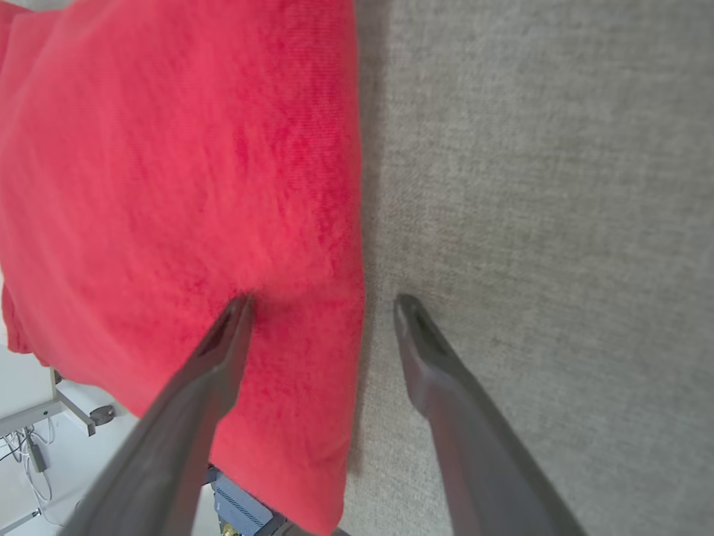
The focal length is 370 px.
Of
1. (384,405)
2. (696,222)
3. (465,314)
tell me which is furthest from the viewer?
(384,405)

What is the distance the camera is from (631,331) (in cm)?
7.2

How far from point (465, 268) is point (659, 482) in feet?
0.197

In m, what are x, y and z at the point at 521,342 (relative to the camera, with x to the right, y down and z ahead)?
(0.036, 0.016, 0.082)

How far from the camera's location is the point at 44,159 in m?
0.120

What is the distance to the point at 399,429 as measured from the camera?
107 mm

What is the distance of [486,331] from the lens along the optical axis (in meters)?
0.086

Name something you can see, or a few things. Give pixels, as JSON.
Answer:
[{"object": "garment", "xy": [157, 185]}]

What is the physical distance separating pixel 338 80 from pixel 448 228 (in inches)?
1.59

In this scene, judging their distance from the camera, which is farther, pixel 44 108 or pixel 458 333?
pixel 44 108

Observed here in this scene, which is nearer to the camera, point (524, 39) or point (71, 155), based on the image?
point (524, 39)

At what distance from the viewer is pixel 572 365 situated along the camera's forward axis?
7.9cm

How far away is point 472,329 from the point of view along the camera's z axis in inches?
3.42

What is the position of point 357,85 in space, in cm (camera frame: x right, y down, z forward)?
(0.0, -4.1, 8.1)

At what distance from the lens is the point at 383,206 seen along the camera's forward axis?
8.8cm

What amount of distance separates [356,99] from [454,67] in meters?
0.021

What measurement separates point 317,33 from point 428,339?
7.2 centimetres

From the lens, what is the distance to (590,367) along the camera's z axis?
3.04 inches
